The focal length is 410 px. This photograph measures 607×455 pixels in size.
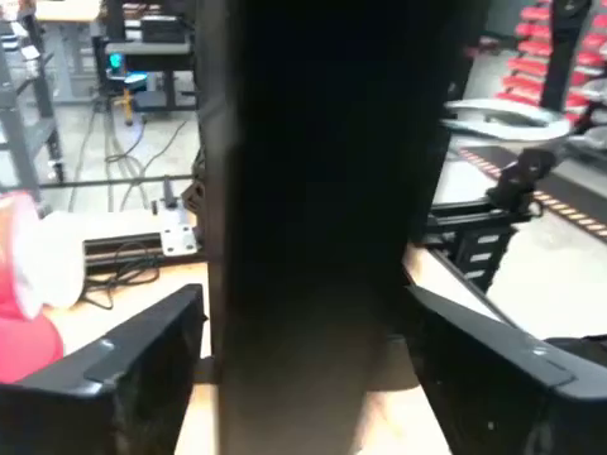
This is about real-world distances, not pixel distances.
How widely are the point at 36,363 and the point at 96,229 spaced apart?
30.7 centimetres

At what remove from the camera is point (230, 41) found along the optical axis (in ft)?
0.240

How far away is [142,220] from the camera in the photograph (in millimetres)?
715

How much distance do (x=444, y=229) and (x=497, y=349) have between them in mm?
788

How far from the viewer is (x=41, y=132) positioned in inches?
90.71

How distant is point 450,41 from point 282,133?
0.035 meters

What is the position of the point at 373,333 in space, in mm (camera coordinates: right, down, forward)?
(18, 27, 106)

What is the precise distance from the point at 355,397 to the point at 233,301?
4.7 centimetres

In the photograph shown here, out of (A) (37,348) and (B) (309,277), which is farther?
(A) (37,348)

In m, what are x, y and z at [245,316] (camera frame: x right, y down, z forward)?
(-0.014, 0.022, 0.099)

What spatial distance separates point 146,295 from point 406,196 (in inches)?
21.59

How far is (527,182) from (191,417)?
0.749 m

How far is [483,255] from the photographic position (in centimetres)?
87.6

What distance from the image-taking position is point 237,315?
0.099m

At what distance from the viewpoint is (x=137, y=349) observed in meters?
0.065

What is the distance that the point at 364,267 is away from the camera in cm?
9.7

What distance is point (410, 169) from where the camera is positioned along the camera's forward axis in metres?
0.088

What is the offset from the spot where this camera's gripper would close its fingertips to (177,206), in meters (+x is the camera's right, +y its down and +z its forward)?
(-0.214, -0.055, 0.569)

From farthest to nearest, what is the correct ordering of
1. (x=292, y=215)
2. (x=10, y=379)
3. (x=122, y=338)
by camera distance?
(x=10, y=379) > (x=292, y=215) > (x=122, y=338)

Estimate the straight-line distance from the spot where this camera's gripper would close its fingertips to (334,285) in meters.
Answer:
0.015

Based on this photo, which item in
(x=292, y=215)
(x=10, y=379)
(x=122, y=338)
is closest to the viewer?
(x=122, y=338)

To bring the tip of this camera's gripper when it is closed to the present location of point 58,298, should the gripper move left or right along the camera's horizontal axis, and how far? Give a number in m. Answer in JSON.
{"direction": "left", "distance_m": 0.223}

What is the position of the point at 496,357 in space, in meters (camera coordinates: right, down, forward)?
(0.032, 0.022, 0.071)

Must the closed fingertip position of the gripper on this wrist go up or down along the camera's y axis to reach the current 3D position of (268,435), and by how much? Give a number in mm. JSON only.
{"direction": "down", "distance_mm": 41}

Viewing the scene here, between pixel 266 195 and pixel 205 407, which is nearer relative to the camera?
pixel 266 195

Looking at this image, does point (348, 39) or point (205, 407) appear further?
point (205, 407)

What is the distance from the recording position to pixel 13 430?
3.4cm
